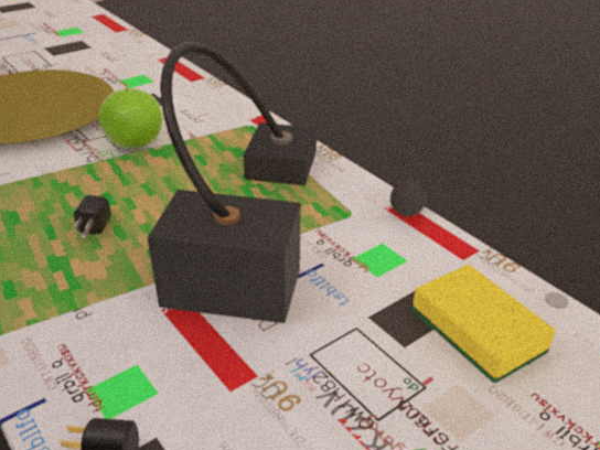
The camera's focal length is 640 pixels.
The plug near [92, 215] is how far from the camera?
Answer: About 27.7 in
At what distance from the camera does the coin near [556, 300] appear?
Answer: About 24.9 in
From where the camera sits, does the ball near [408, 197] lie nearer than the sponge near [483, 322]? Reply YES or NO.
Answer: NO
